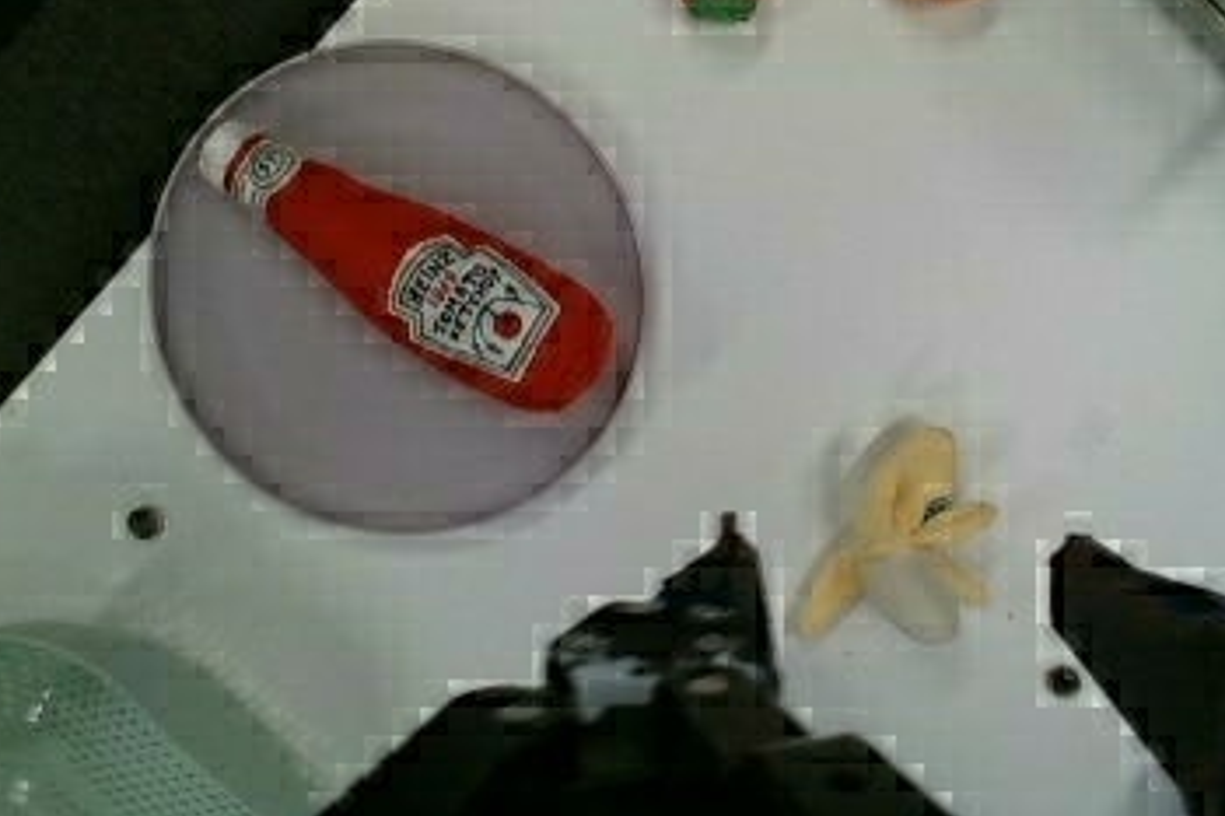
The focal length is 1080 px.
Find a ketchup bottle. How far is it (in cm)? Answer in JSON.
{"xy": [411, 295], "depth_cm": 49.8}
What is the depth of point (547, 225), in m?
0.557
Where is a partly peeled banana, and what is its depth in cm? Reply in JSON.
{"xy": [904, 534], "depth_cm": 55.3}
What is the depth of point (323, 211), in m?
0.510
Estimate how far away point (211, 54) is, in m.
1.322
